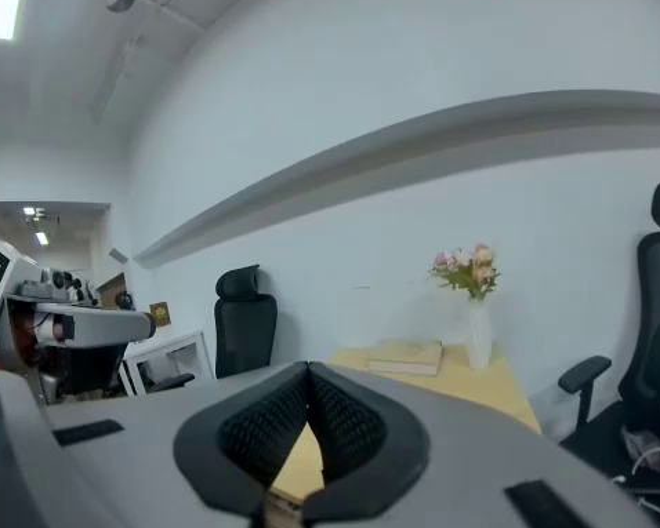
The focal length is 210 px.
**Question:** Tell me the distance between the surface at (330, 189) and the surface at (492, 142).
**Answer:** 64.0 cm

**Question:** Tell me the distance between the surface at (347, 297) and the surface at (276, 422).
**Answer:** 78.1 cm

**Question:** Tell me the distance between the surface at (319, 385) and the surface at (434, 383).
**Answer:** 58.3 cm

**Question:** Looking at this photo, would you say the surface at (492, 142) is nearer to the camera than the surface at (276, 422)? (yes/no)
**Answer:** no

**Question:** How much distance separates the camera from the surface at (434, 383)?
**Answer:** 50.9 cm

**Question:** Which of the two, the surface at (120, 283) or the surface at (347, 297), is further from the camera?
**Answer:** the surface at (120, 283)

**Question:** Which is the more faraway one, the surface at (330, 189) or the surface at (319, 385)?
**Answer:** the surface at (330, 189)

